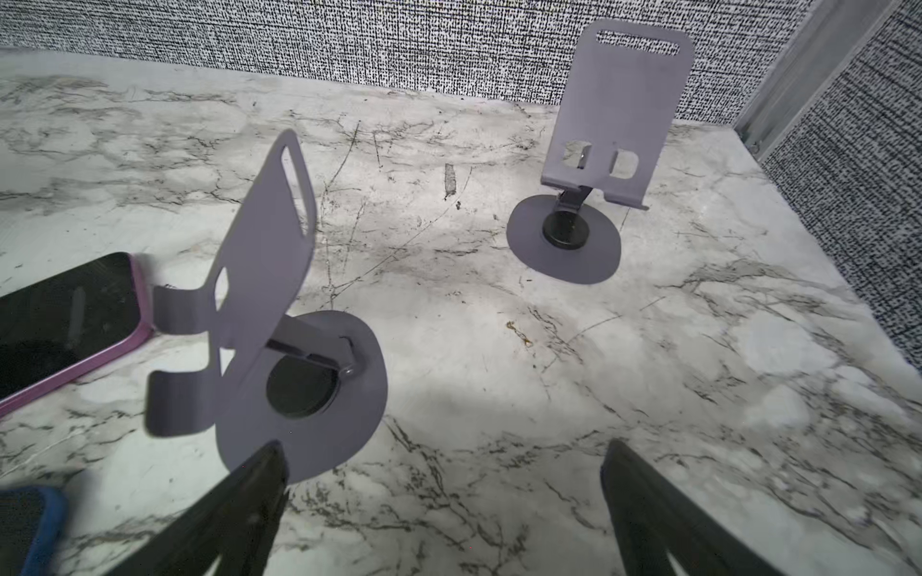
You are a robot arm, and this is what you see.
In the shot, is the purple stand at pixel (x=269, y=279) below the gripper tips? no
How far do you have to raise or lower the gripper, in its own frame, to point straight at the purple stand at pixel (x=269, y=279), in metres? 0.048 m up
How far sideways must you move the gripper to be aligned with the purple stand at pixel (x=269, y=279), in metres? 0.051 m to the left
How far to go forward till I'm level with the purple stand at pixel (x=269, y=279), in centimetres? 1.8 cm
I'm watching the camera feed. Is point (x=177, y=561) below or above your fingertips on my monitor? below
